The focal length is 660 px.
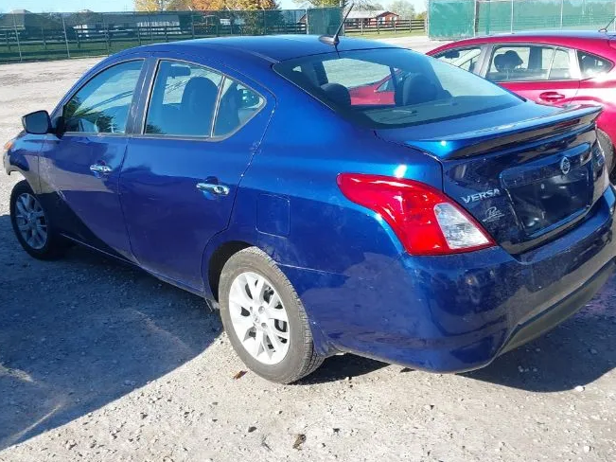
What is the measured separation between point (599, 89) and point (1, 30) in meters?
32.5

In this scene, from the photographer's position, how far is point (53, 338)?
4.04 metres

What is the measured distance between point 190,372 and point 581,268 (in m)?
2.05

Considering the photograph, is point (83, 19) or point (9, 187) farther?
point (83, 19)

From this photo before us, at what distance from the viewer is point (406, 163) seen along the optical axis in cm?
265

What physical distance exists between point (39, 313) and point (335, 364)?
2084 millimetres

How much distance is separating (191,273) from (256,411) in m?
0.89

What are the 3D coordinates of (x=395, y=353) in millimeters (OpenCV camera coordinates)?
(365, 513, 2795)

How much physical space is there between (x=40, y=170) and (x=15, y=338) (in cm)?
136

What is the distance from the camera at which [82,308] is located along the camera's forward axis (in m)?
4.45

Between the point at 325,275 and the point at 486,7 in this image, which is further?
the point at 486,7

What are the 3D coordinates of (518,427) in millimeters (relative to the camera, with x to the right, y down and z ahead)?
(931, 869, 2958)

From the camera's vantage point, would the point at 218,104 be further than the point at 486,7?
No

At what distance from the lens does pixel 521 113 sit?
3317 mm

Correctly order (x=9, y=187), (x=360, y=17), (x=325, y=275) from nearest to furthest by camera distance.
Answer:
(x=325, y=275) < (x=9, y=187) < (x=360, y=17)

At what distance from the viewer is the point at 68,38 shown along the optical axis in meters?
34.1

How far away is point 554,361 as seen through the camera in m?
3.46

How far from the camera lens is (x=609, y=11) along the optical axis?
31727 millimetres

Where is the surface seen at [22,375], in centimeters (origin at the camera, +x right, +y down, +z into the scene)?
(-155, 78, 364)

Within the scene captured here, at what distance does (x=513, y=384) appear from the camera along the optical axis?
130 inches

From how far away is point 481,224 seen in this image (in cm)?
264

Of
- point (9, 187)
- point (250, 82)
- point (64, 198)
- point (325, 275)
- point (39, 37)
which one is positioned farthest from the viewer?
point (39, 37)

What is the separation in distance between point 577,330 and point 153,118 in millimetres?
2723
